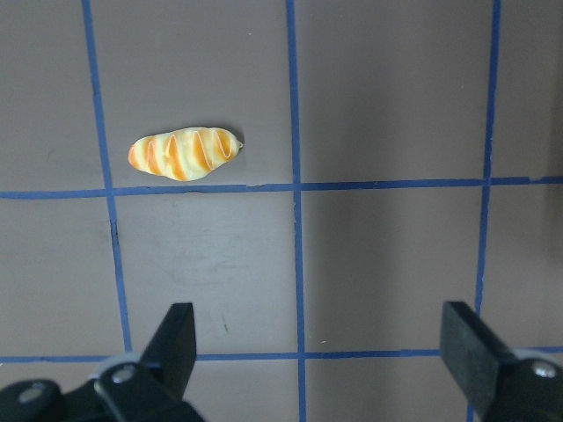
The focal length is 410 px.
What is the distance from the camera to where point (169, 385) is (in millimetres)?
112

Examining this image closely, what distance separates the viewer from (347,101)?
1.645 ft

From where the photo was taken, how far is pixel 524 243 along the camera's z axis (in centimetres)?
53.7

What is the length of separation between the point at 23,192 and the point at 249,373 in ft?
1.266

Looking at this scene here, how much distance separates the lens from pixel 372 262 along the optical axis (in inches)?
21.47

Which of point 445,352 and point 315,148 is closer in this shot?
point 445,352

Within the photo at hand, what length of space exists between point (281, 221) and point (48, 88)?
32.8cm

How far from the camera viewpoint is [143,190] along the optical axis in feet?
1.726

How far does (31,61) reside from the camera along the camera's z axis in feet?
1.618

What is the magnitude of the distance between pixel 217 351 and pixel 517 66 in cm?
53.2

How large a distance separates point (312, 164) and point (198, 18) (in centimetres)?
21.9

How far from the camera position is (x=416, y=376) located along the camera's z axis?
581 mm

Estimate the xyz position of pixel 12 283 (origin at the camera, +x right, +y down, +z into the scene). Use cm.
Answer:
(-37.3, 10.0, 55.4)

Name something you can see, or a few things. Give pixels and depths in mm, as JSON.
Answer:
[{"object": "yellow-orange striped bread roll", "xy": [182, 156], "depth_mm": 480}]

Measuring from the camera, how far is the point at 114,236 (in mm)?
540

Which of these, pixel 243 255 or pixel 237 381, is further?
pixel 237 381

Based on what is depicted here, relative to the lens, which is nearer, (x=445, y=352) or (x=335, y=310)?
(x=445, y=352)

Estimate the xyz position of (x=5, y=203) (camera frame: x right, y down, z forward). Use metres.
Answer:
(-0.367, -0.008, 0.531)
